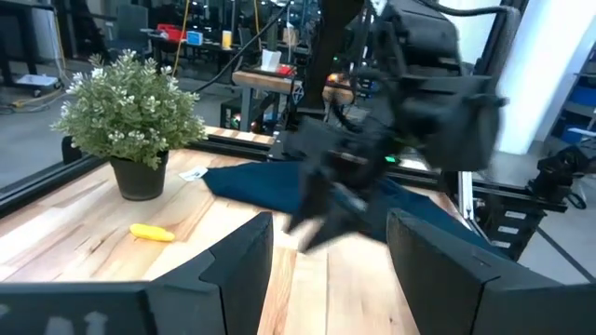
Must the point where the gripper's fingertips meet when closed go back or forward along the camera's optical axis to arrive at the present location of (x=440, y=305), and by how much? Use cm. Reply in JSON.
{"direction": "back", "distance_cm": 3.7}

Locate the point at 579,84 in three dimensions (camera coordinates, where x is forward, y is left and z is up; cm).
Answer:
(373.9, -348.7, 108.3)

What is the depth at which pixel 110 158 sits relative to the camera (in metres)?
0.444

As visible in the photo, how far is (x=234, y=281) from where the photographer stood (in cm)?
6.4

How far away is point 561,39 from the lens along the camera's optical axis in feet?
11.252

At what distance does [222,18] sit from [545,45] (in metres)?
3.977

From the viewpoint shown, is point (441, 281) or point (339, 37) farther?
point (339, 37)

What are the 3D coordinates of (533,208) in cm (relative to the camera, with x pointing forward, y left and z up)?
(71.2, -55.4, -9.1)

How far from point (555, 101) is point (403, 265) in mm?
5101

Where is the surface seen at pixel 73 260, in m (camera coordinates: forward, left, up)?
(0.362, 0.277, -0.109)

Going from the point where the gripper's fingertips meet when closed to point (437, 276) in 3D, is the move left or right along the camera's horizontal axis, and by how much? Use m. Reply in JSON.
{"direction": "right", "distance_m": 0.023}

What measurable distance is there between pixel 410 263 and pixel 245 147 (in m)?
0.695

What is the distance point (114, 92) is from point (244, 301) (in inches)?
16.37

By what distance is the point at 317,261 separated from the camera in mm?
432

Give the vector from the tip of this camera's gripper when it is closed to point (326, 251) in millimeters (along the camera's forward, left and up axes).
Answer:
(346, -28, -103)

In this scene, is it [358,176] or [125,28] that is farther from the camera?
[125,28]

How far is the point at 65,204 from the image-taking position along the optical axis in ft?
1.502

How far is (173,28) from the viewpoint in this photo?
148.81 inches

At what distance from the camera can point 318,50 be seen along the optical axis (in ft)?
1.805

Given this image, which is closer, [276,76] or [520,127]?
[276,76]

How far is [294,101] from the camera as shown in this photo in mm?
642

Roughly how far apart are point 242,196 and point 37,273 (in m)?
0.292

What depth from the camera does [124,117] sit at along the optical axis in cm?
39.5

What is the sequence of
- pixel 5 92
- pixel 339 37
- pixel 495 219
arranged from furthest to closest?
pixel 5 92
pixel 495 219
pixel 339 37

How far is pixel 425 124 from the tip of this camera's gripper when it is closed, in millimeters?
187

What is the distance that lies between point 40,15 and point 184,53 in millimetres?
1618

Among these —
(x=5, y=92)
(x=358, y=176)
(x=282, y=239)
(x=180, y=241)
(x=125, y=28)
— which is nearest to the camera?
(x=358, y=176)
